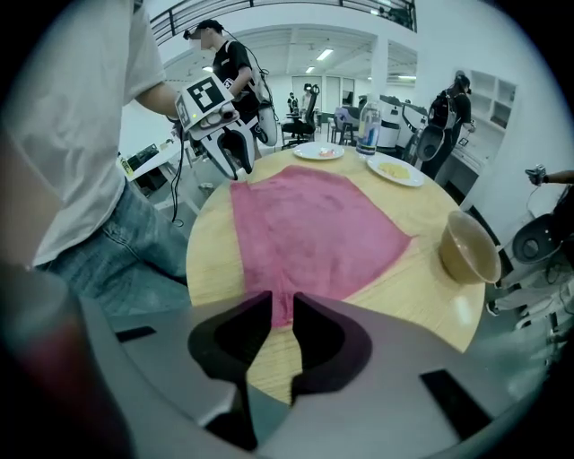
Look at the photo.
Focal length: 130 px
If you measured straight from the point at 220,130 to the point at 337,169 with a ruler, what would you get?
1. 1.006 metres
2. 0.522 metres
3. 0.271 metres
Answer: 3. 0.271 metres
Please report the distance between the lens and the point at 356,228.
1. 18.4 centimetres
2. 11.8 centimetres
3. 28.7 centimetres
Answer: 1. 18.4 centimetres
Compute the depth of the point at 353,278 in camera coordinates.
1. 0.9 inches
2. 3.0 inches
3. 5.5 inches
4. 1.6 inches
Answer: 3. 5.5 inches
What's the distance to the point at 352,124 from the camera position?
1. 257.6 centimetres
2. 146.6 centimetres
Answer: 2. 146.6 centimetres
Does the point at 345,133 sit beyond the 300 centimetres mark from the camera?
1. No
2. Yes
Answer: 1. No
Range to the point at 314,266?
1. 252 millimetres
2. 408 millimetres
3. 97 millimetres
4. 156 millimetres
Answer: 4. 156 millimetres
